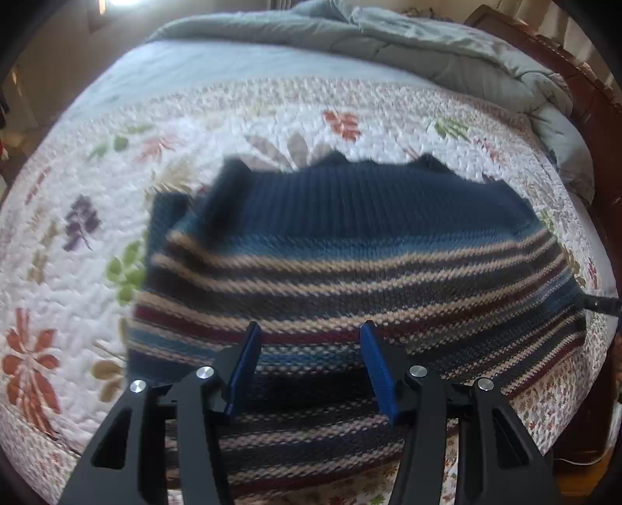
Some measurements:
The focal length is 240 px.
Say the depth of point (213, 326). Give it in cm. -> About 14 cm
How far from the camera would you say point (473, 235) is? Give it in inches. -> About 7 in
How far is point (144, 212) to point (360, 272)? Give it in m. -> About 0.22 m
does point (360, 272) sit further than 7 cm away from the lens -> Yes
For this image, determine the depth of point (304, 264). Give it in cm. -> About 17 cm
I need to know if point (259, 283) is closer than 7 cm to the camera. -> No
